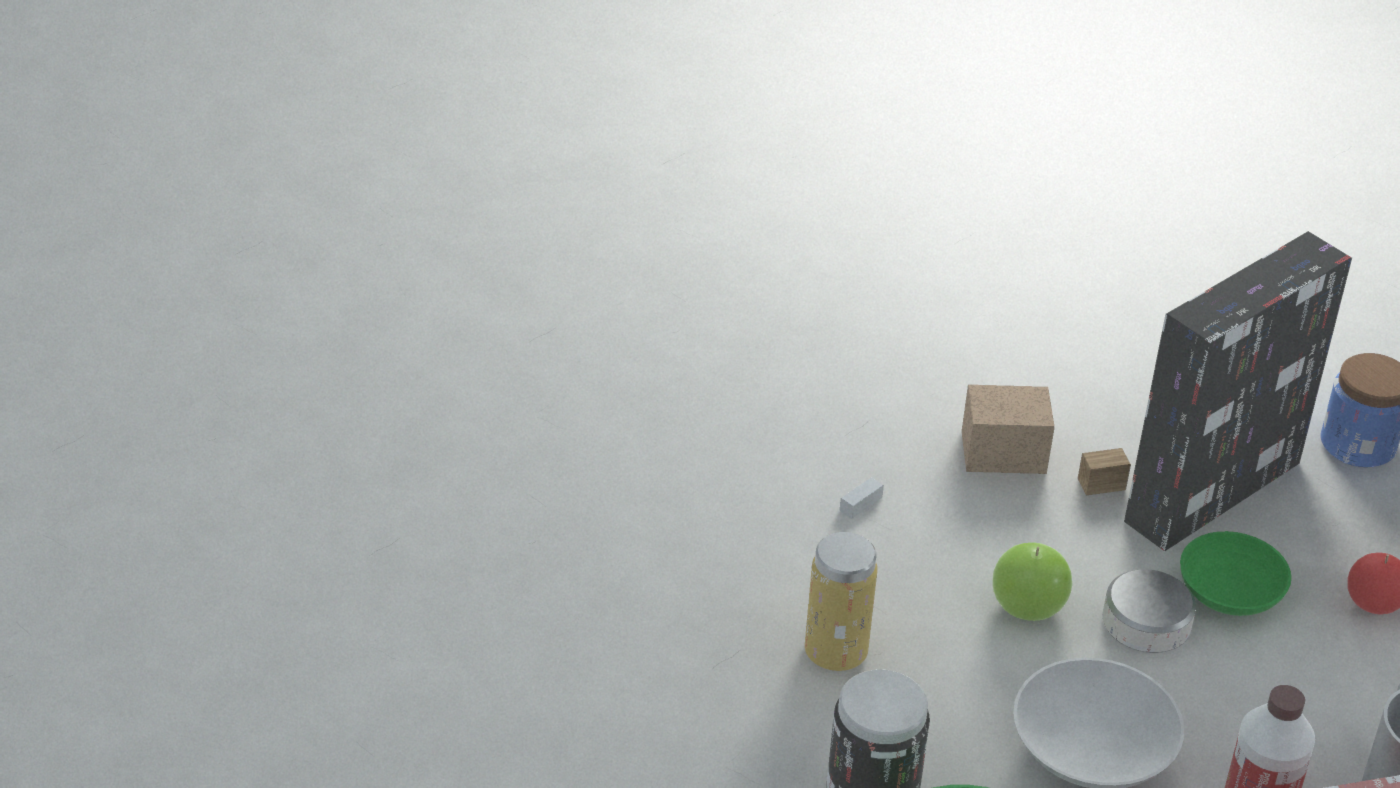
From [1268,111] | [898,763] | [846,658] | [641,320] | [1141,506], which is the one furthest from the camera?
[1268,111]

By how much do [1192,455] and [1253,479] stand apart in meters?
0.153

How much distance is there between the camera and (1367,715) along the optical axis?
2365 millimetres

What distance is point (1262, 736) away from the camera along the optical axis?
218.6cm

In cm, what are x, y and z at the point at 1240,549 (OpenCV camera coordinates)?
(53.1, 15.3, 250.3)

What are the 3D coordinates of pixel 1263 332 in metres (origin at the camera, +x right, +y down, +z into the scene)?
(0.532, -0.058, 2.409)

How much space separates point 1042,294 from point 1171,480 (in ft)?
1.362

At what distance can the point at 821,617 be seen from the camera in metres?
2.338

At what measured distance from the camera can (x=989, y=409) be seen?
2575mm

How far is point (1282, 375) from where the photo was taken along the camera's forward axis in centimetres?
248.7

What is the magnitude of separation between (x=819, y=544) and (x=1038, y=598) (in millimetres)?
230

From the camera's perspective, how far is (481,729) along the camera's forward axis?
2.312m

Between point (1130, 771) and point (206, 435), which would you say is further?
point (206, 435)

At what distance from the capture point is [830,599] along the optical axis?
7.603 ft

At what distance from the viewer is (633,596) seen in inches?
96.34

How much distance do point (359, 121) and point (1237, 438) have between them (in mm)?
1136

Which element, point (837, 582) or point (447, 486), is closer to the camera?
point (837, 582)

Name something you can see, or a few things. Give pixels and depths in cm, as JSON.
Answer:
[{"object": "block", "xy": [1104, 471], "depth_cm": 256.1}, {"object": "can", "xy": [1149, 611], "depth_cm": 240.8}]
